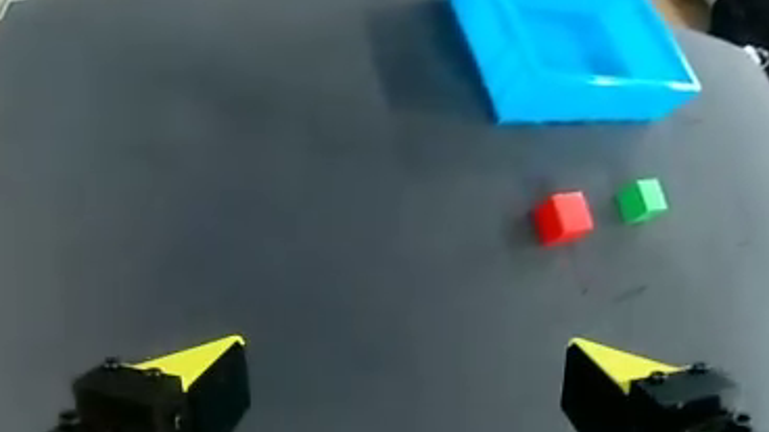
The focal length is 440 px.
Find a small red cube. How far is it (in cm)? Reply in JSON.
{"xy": [565, 218], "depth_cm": 29.8}
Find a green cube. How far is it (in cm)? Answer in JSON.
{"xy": [640, 201], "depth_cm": 33.6}
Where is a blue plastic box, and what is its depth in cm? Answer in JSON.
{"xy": [573, 57], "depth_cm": 42.3}
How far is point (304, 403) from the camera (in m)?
0.222
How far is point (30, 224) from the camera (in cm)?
20.9
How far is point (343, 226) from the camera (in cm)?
28.0
